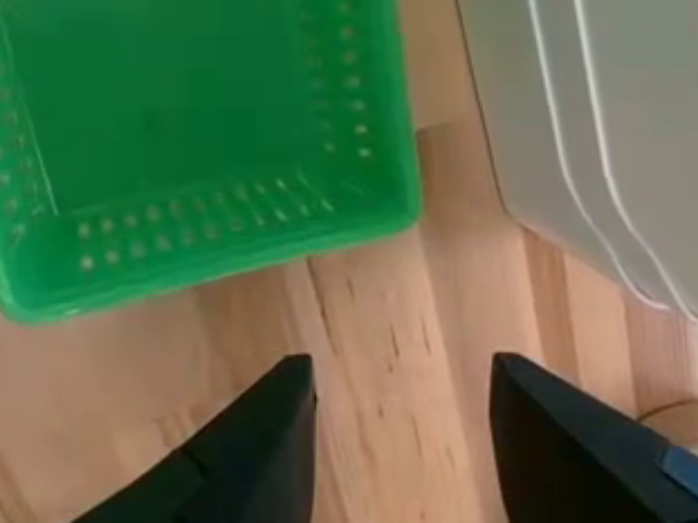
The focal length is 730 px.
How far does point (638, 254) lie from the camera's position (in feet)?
0.699

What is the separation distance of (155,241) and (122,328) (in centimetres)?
6.3

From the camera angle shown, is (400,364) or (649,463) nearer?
(649,463)

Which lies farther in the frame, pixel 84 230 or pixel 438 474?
pixel 438 474

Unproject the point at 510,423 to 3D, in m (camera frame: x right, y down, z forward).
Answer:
(0.021, 0.021, 0.095)

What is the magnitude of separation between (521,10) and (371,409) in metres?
0.163

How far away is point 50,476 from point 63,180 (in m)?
0.109

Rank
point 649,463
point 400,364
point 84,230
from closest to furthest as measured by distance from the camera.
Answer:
1. point 649,463
2. point 84,230
3. point 400,364

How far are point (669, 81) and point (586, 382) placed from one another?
0.621 feet

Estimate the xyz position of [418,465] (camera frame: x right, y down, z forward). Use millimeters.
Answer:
(30, 88, 314)

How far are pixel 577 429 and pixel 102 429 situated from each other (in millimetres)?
221

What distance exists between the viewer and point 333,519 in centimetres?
30.6

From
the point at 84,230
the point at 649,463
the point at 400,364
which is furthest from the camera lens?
the point at 400,364

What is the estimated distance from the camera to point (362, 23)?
203 millimetres

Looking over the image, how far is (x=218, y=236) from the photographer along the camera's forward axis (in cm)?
20.7

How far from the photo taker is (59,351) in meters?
0.253

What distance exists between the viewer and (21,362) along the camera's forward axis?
249mm

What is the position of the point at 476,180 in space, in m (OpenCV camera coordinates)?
(0.051, -0.032, 0.291)

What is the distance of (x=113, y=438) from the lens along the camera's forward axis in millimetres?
266

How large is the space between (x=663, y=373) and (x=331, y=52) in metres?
0.230

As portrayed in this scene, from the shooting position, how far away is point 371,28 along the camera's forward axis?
0.198 metres

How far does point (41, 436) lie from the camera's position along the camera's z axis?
0.844 ft

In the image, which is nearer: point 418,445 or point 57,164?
point 57,164
